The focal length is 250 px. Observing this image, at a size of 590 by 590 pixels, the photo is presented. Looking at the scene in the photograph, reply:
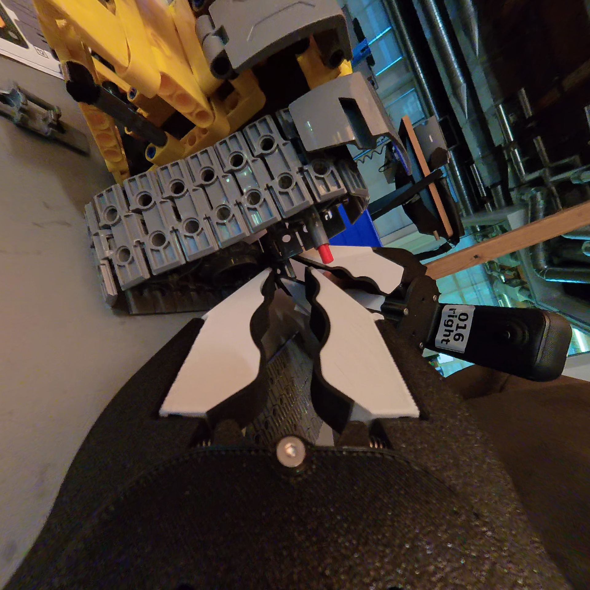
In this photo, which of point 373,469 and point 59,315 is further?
point 59,315

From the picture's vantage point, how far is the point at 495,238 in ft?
7.908

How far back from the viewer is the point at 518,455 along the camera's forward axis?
216mm

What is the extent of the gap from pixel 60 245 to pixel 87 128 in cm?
7.6

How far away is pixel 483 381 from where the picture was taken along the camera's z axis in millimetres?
330

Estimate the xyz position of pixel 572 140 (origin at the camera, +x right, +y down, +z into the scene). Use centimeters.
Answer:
(316.5, -175.9, 282.5)

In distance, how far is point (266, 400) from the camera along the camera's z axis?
0.521ft

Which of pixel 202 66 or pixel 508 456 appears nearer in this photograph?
pixel 202 66

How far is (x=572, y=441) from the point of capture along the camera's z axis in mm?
211

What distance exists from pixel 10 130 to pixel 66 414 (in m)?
0.112

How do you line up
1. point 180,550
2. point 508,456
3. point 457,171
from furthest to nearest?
point 457,171, point 508,456, point 180,550

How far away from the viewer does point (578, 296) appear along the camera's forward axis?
3022 millimetres

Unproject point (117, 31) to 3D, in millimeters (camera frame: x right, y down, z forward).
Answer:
(-43, -65, 61)

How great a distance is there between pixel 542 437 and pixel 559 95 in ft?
14.618

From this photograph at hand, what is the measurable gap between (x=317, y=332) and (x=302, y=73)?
4.08 inches

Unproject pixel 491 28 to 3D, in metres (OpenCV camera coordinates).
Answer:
(2.564, -3.484, 3.235)

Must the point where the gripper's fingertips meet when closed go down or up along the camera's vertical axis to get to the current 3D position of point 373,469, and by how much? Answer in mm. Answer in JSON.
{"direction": "down", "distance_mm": 49}

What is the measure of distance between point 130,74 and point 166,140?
4.0 centimetres

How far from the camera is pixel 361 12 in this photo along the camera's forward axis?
4910 millimetres

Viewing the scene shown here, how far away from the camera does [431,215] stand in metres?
1.613

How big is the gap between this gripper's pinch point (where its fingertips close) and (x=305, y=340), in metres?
0.128

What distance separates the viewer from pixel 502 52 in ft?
10.652

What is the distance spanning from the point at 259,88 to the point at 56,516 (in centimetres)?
13.8

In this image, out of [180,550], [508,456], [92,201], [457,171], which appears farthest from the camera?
[457,171]

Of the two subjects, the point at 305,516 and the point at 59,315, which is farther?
the point at 59,315

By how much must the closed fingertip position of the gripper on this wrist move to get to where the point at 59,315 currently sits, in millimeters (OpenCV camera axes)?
(-85, 22, -63)

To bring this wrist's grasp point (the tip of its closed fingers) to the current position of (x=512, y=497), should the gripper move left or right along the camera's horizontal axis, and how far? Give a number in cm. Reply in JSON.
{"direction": "right", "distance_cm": 4.3}
